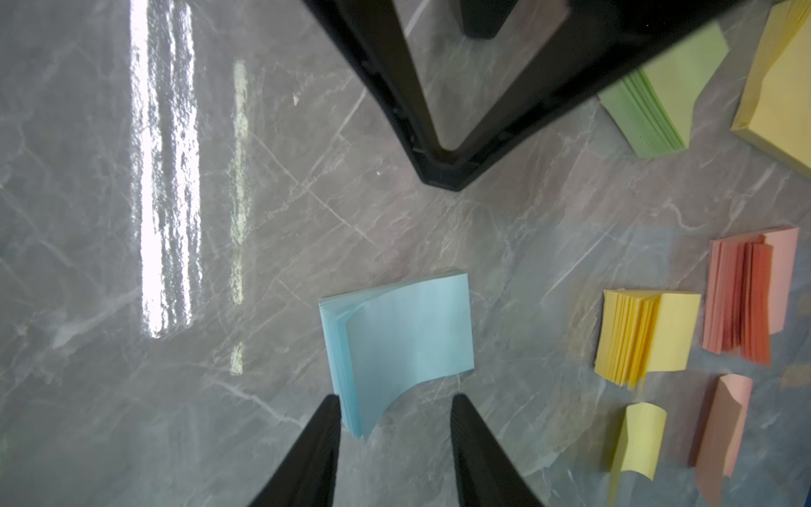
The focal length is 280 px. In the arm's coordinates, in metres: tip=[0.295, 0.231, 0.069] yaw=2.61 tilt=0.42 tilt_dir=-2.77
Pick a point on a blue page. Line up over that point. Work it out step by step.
Blue page: pixel (409, 331)
Going straight down, the gripper lands at: (377, 353)
Error right in the picture ≈ 0.019 m
Error up in the picture ≈ 0.004 m
Picture right, in the arm's axes = (cos(yaw), sin(yaw)) = (cos(2.61), sin(2.61)) = (-0.862, 0.507)
Picture up, in the arm's axes = (-sin(yaw), cos(yaw)) = (-0.507, -0.862)
Move = error right × picture right + error up × picture up = 0.019 × (-0.862, 0.507) + 0.004 × (-0.507, -0.862) = (-0.018, 0.006) m
New position = tip + move = (0.295, 0.231) + (-0.018, 0.006) = (0.277, 0.237) m
Distance to move = √((-0.018)² + 0.006²) = 0.019 m
Already lined up (within 0.02 m)? 0.019 < 0.02, so yes
